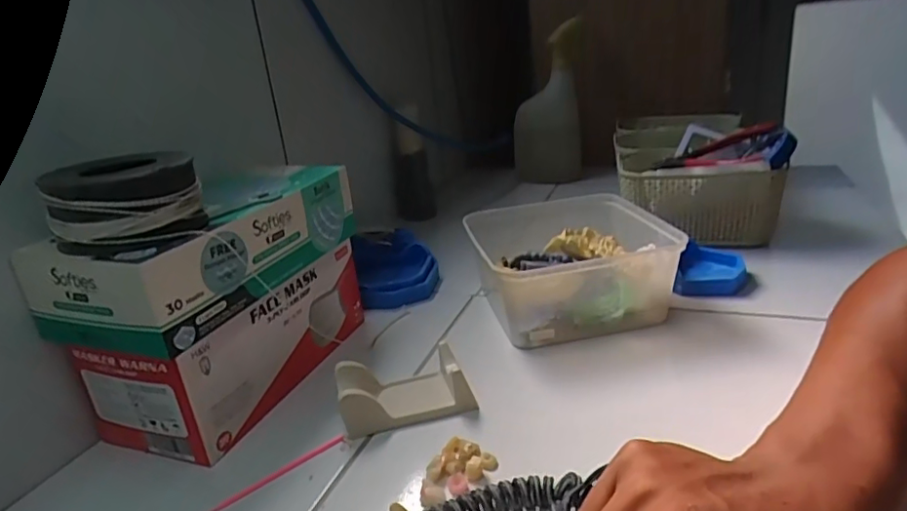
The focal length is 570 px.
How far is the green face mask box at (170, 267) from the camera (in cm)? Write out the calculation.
Opposite edges: (35, 325), (352, 212)
Physical size ≈ 24.7 cm
Size in the image = √((352 - 35)² + (325 - 212)²) = 337 px
Distance = focal length × physical size / size in the image = 570 × 24.7 / 337 = 41.8 cm
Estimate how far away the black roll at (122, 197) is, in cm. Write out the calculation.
Opposite edges: (47, 220), (201, 184)
Physical size ≈ 9.6 cm
Size in the image = √((201 - 47)² + (220 - 184)²) = 158 px
Distance = focal length × physical size / size in the image = 570 × 9.6 / 158 = 34.6 cm
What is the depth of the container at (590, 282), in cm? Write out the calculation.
Opposite edges: (480, 281), (687, 243)
Physical size ≈ 19.5 cm
Size in the image = √((687 - 480)² + (281 - 243)²) = 210 px
Distance = focal length × physical size / size in the image = 570 × 19.5 / 210 = 52.9 cm
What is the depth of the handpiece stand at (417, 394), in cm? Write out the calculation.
Opposite edges: (338, 404), (464, 374)
Physical size ≈ 9.1 cm
Size in the image = √((464 - 338)² + (404 - 374)²) = 130 px
Distance = focal length × physical size / size in the image = 570 × 9.1 / 130 = 39.9 cm
